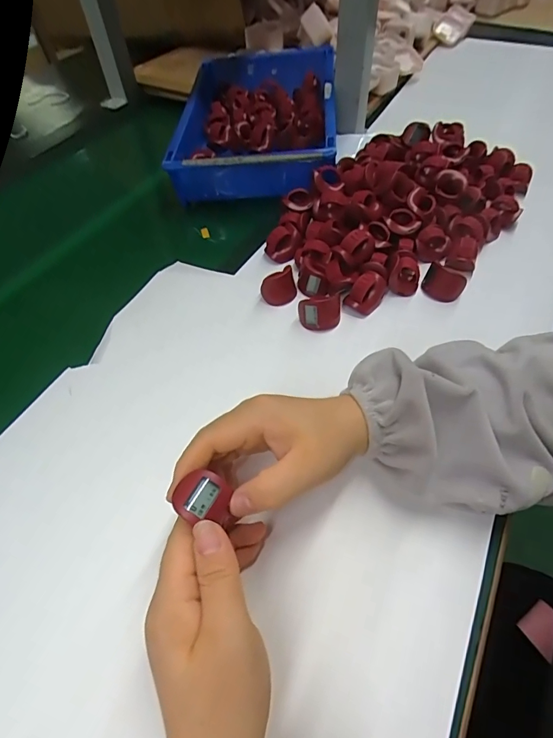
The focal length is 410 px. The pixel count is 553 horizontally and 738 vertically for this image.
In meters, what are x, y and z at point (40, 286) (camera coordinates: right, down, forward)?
(-0.762, -0.266, 1.326)

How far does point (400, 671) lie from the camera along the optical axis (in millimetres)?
241

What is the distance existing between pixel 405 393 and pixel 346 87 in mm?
547

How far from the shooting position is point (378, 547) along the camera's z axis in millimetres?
275

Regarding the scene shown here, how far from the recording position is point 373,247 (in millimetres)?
411

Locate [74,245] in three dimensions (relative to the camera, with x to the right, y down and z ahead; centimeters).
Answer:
(-61.6, -37.5, 124.7)

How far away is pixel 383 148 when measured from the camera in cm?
50.2

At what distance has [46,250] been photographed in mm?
1288

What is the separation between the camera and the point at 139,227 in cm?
107.9

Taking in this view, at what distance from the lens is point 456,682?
0.776 feet

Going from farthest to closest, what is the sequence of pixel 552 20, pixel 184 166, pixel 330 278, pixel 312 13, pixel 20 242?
pixel 20 242
pixel 552 20
pixel 312 13
pixel 184 166
pixel 330 278

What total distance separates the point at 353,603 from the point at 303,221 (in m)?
0.365

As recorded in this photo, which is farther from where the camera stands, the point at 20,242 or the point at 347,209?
the point at 20,242

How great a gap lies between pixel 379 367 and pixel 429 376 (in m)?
0.036

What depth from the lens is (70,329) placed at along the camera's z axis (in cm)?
138.3

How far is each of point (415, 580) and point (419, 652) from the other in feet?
0.126

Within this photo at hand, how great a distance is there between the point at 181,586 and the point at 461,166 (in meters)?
0.535

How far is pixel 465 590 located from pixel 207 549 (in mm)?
167

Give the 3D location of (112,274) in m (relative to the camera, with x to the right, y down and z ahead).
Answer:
(-0.503, -0.288, 1.256)

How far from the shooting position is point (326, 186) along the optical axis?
0.447 m

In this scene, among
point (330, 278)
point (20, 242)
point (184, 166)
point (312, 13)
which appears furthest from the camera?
point (20, 242)

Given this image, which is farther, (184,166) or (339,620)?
(184,166)

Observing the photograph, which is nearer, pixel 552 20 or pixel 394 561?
pixel 394 561
